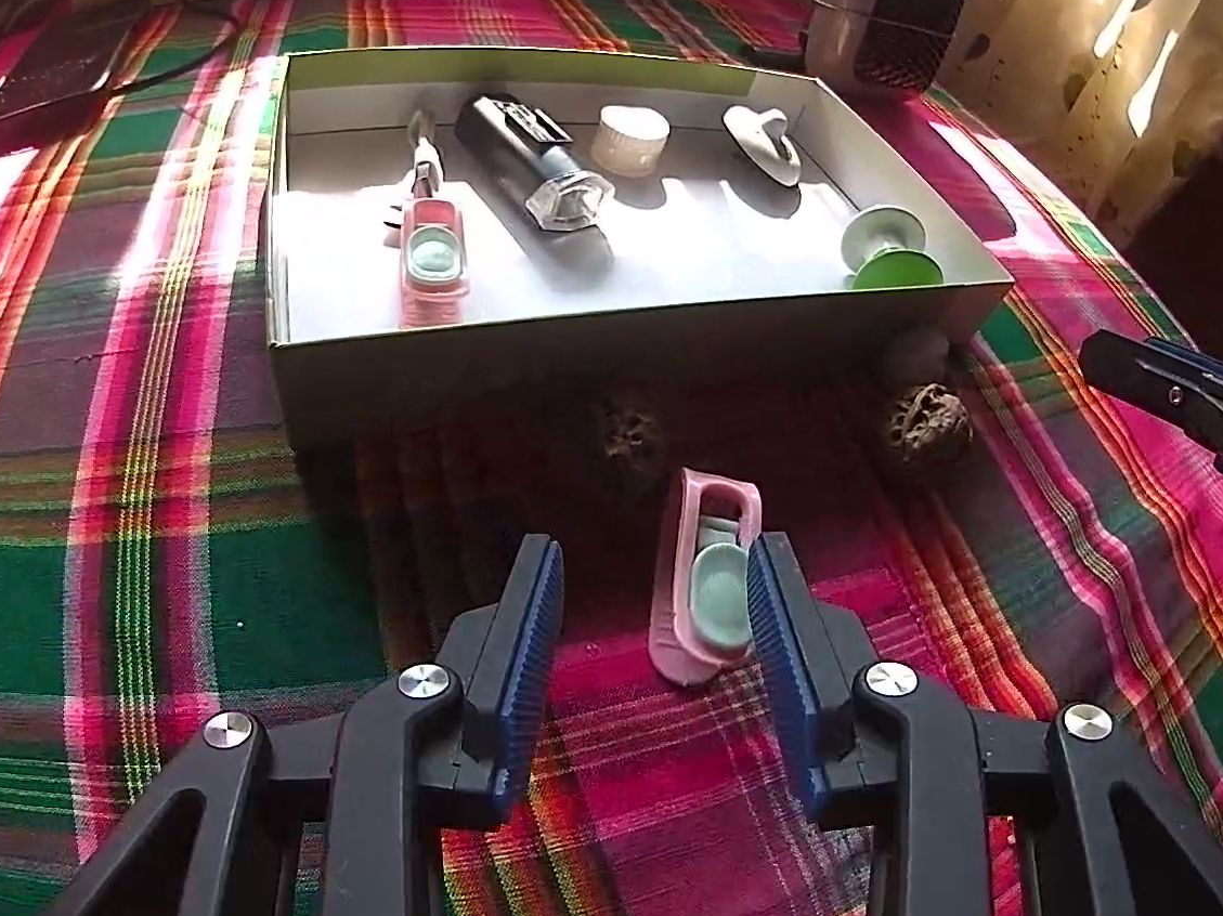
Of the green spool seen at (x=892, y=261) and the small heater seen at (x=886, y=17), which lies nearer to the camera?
Comparing the green spool seen at (x=892, y=261) with the small heater seen at (x=886, y=17), the nearer to the camera is the green spool.
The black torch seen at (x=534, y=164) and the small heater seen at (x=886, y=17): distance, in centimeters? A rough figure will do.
Measured in 3D, the distance from the black torch seen at (x=534, y=164) to the small heater seen at (x=886, y=17) is 28 centimeters.
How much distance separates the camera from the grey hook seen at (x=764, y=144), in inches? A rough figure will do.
Relative to the camera, the grey hook seen at (x=764, y=144) sits at a depth of 10 inches.
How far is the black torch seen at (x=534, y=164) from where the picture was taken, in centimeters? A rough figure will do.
The black torch seen at (x=534, y=164) sits 21 centimeters from the camera.
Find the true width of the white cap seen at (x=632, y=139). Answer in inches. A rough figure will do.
A gripper closing on the white cap seen at (x=632, y=139) needs an opening of about 1 inch.
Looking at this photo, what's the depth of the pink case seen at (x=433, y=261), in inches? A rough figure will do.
The camera sees the pink case seen at (x=433, y=261) at a depth of 6 inches.
